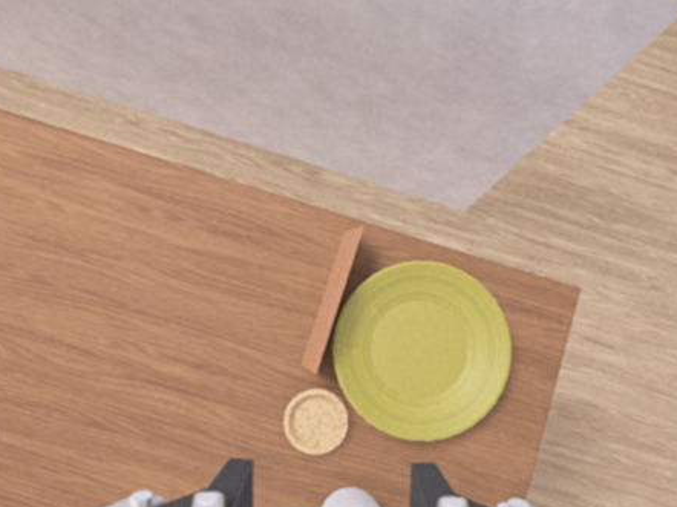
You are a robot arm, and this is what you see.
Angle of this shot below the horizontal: 81°
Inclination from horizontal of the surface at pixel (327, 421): 0°
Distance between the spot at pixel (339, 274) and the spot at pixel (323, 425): 6 inches
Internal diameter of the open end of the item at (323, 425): 2 inches
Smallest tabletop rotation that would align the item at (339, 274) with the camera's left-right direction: 72°
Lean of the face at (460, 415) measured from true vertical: 58°
